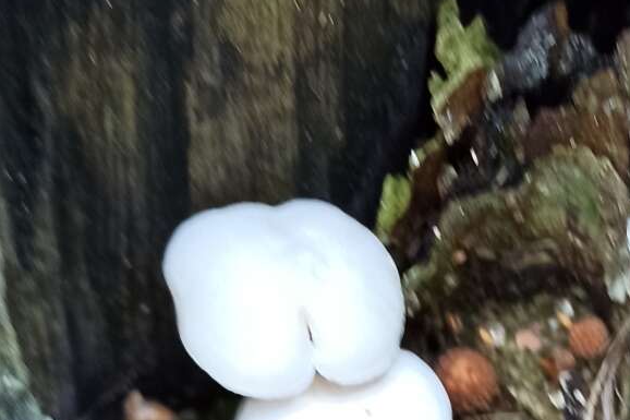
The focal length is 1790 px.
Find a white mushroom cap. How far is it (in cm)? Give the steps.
Pixel: (283, 297)
Endpoints: (164, 270), (404, 321)
Apparent size = sqrt((404 - 164)^2 + (321 - 270)^2) = 245 px
Real size ≈ 2.0 cm
Depth = focal length * real size / apparent size = 1790 * 2.0 / 245 = 14.6 cm
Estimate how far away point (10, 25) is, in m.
0.133
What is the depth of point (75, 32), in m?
0.137
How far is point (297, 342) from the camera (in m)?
0.148
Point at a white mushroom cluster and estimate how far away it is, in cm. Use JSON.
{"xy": [309, 355], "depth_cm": 15.0}
